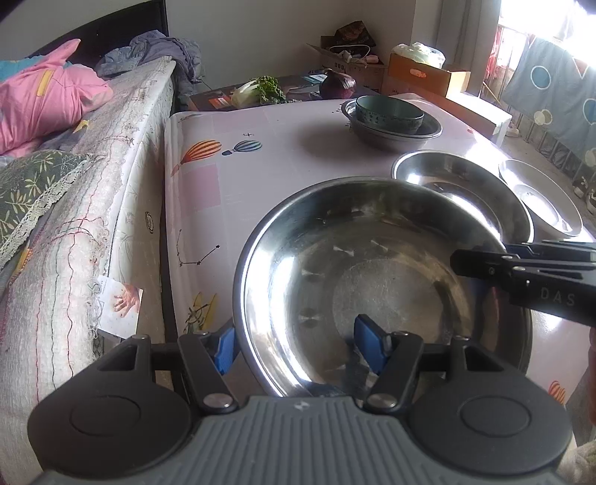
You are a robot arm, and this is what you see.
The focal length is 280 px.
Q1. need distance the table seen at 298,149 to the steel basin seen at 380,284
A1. Looks like 28.6 cm.

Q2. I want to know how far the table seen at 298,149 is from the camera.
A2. The table seen at 298,149 sits about 40.1 cm away.

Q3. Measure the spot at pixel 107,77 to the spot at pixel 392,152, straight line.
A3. It comes to 133.1 cm.

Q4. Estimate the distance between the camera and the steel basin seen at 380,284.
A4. The camera is 18.6 cm from the steel basin seen at 380,284.

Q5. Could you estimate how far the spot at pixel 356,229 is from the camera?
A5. Depth: 20.0 cm.

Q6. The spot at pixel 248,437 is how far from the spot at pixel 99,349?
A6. I'd say 26.0 cm.

